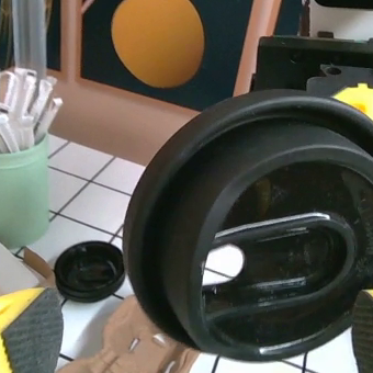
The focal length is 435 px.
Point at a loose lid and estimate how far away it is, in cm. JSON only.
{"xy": [91, 272], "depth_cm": 56.2}
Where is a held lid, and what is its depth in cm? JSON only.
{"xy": [269, 237], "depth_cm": 12.2}
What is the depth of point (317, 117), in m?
0.124
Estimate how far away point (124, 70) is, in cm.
82.0
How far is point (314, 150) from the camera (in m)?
0.111
